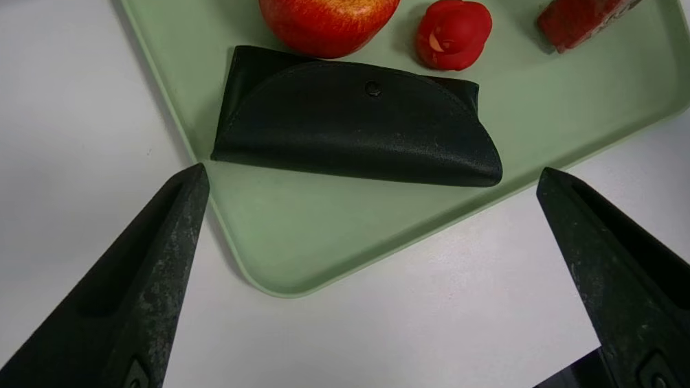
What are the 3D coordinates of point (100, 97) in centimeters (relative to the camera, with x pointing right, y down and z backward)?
(-14.4, -5.7, -25.7)

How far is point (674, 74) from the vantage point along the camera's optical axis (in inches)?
13.97

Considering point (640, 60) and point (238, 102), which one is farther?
point (640, 60)

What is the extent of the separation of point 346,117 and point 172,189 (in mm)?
157

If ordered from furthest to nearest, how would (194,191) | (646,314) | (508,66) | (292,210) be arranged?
(508,66), (292,210), (194,191), (646,314)

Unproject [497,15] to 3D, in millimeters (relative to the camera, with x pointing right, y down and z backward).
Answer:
(109, -127, -317)

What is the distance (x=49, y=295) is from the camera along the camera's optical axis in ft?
0.817

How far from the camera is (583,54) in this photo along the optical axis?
334 mm

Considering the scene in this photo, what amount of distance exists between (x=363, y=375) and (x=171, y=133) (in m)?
0.197

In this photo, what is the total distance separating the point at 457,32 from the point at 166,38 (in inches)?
6.87

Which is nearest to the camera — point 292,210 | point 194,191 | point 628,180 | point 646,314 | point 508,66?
point 646,314

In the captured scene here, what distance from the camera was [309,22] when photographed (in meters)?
0.225

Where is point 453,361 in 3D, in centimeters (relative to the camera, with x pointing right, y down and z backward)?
(7.6, 11.7, -30.9)

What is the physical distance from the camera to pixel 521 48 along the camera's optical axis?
1.055 feet

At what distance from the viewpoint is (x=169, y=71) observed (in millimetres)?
264

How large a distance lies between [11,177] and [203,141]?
108 millimetres

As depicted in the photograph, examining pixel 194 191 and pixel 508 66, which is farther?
pixel 508 66

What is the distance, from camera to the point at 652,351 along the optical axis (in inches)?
3.11

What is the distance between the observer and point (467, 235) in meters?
0.312

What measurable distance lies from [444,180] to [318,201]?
80 millimetres

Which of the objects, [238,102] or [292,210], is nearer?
[238,102]

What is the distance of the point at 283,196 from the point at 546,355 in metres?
0.226

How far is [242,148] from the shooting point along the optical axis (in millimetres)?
240
